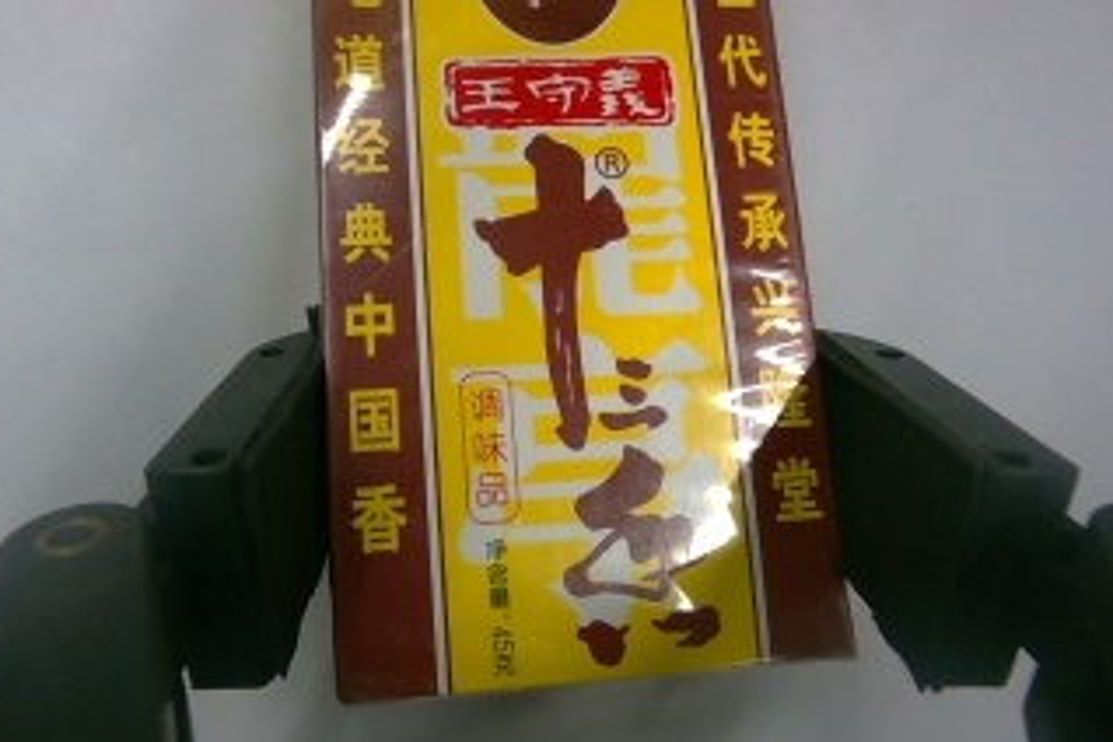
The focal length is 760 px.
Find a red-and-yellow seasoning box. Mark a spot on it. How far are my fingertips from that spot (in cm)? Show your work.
Where the fingertips would meet: pixel (554, 388), depth ~ 10.8 cm
Red-and-yellow seasoning box: pixel (586, 516), depth ~ 7.7 cm
Ahead = object depth - fingertip depth = 7.7 - 10.8 = -3.1 cm
Right of the fingertips ~ 0.2 cm
Down from the fingertips ~ 1.4 cm
Total distance = sqrt(ahead**2 + right**2 + down**2) = sqrt((-3.1)**2 + 0.2**2 + 1.4**2) = 3.4 cm
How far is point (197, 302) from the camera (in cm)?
10.7
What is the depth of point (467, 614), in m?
0.075
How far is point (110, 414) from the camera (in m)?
0.103
